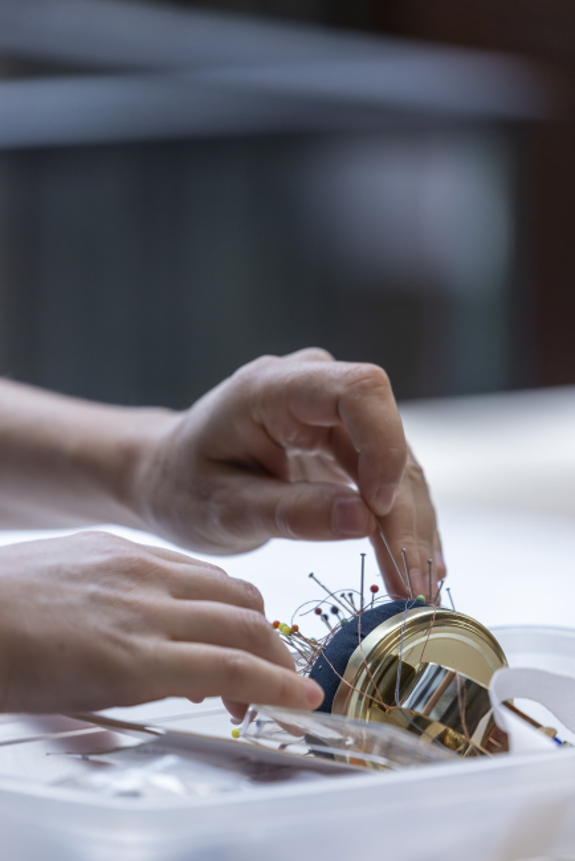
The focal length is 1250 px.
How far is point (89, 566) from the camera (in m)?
0.332
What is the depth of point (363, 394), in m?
0.420
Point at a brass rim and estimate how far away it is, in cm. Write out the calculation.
Position in the image: (416, 653)
Opposite edges: (335, 693), (488, 631)
Size in pixels = sqrt((488 - 335)**2 + (693 - 631)**2) = 165 px
True size ~ 4.5 cm
Depth = focal length * true size / size in pixels = 1250 * 4.5 / 165 = 34.1 cm
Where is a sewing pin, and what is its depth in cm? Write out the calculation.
Position in the image: (391, 555)
Opposite edges: (375, 521), (406, 588)
Size in pixels = sqrt((406 - 375)**2 + (588 - 521)**2) = 74 px
True size ~ 2.5 cm
Depth = focal length * true size / size in pixels = 1250 * 2.5 / 74 = 42.2 cm
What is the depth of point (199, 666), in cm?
31.1
